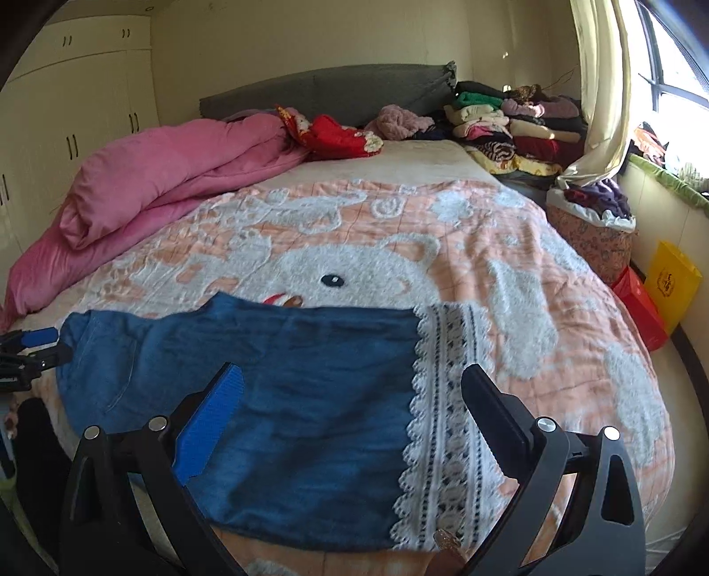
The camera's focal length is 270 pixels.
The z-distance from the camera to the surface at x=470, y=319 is 21.7 cm.
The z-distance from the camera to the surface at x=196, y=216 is 58.3 cm.
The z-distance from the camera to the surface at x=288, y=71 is 169.4 cm.
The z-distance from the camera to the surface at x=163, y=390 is 20.8 cm.
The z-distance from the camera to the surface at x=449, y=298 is 28.4 cm.
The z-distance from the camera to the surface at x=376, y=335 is 23.3 cm.
